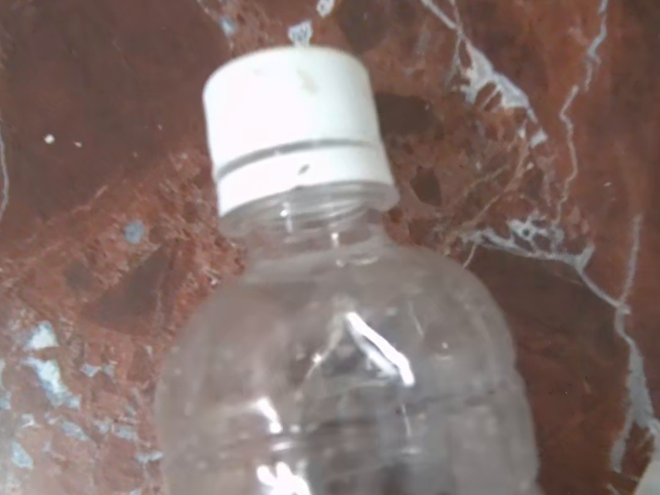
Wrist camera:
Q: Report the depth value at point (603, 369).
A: 13.0cm.
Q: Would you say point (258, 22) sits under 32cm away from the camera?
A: Yes.
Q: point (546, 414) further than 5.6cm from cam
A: Yes.
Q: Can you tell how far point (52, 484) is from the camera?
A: 13.3cm.
